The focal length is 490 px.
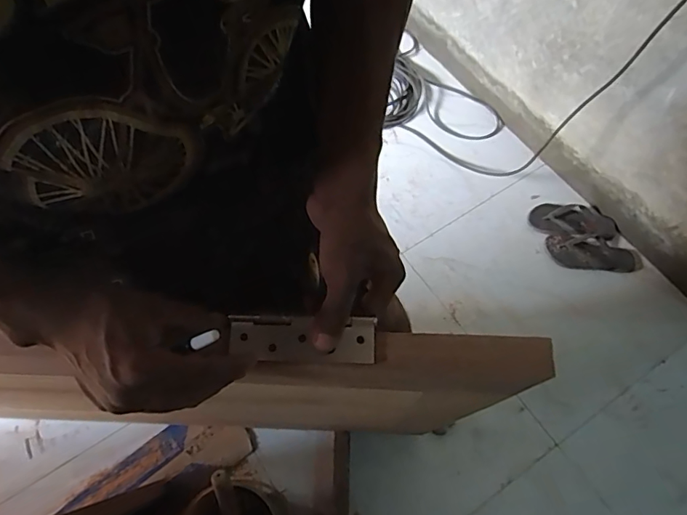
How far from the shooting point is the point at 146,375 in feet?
1.146

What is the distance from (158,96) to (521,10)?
4.171 ft

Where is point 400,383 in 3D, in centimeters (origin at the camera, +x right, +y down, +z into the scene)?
(5.6, 12.4, 48.1)

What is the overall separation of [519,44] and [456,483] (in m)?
1.124

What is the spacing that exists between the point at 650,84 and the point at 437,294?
65.5cm

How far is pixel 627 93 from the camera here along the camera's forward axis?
3.647ft

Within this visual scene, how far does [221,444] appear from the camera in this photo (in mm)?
1118

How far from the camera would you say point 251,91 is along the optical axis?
0.304 metres

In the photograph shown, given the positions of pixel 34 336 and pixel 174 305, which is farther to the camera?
pixel 174 305

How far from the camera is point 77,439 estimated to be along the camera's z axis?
44.32 inches

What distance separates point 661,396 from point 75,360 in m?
1.291

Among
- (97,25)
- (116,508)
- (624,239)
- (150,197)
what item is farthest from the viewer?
(624,239)

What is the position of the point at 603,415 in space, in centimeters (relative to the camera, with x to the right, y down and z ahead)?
(60.8, 37.1, 116.7)

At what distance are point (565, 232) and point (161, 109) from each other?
4.212ft

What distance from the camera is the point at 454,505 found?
3.526ft

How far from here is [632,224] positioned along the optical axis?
1295 mm

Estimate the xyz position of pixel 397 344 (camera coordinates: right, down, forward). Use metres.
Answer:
(0.046, 0.075, 0.419)

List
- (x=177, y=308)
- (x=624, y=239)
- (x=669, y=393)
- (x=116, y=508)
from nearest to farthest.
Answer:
1. (x=177, y=308)
2. (x=116, y=508)
3. (x=669, y=393)
4. (x=624, y=239)

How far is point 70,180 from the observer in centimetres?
28.0

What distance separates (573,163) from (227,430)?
1.148 m

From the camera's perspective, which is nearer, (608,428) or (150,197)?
(150,197)

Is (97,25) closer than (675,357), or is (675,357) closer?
(97,25)

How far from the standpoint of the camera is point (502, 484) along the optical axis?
110.3 centimetres
